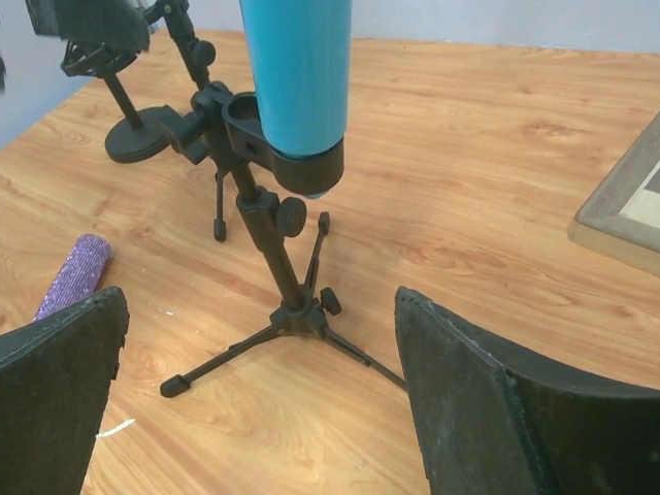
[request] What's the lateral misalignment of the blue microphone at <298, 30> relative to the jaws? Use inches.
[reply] About 0.5 inches to the right.
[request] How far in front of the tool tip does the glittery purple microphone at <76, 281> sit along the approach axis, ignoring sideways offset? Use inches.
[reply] 6.4 inches more.
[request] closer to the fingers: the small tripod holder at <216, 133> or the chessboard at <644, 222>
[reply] Should be the small tripod holder.
